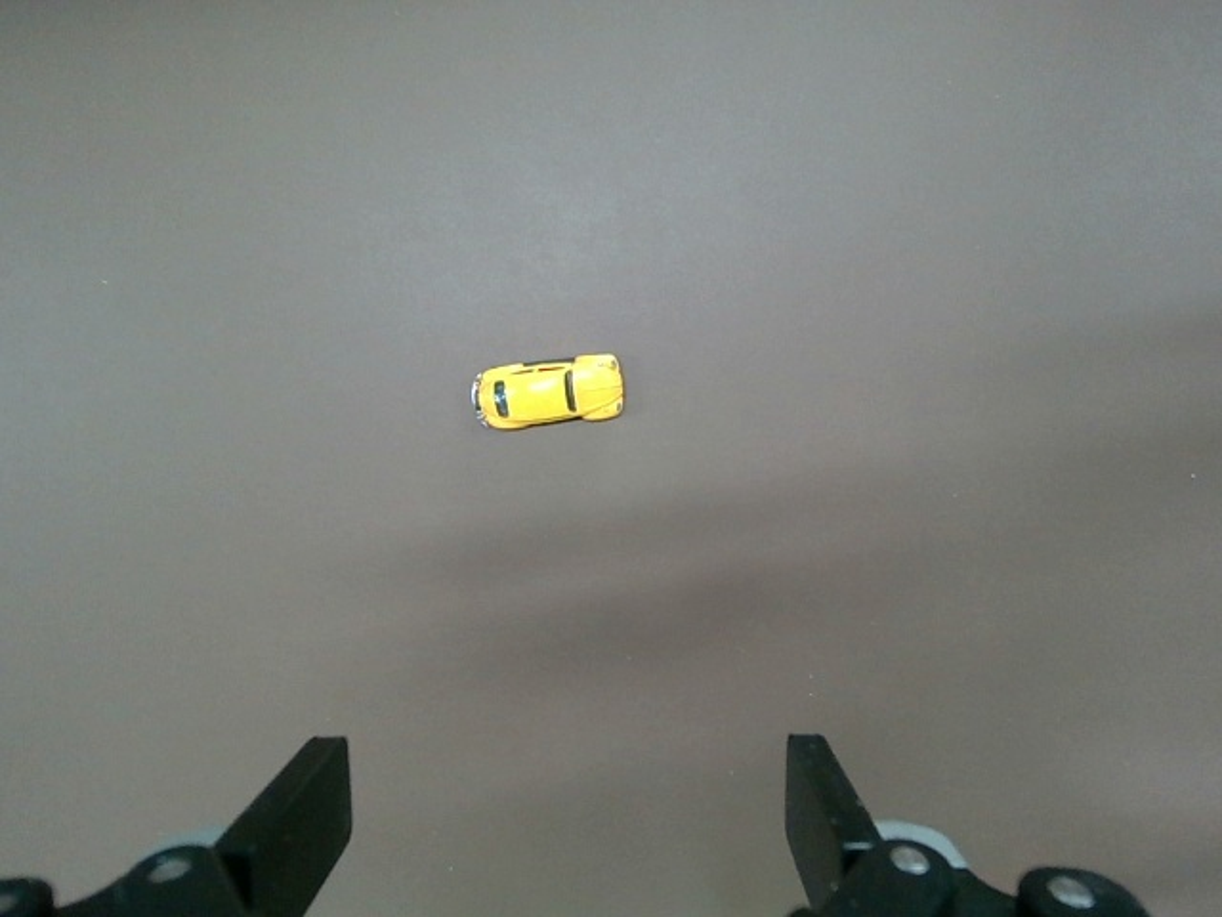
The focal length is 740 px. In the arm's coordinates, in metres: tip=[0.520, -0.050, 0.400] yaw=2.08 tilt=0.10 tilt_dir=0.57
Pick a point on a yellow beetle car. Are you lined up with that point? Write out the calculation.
Yellow beetle car: at (516, 396)
Where the gripper would land: (600, 445)
Error right in the picture ≈ -0.058 m
Error up in the picture ≈ 0.042 m
Picture right, in the arm's axes = (cos(yaw), sin(yaw)) = (cos(2.08), sin(2.08)) = (-0.487, 0.873)
Picture up, in the arm's axes = (-sin(yaw), cos(yaw)) = (-0.873, -0.487)
Move = error right × picture right + error up × picture up = -0.058 × (-0.487, 0.873) + 0.042 × (-0.873, -0.487) = (-0.008, -0.071) m
Target = tip + move = (0.520, -0.050) + (-0.008, -0.071) = (0.512, -0.121) m
Distance to move = √((-0.008)² + (-0.071)²) = 0.071 m
Lined up (within 0.02 m)? 0.071 ≥ 0.02, so no
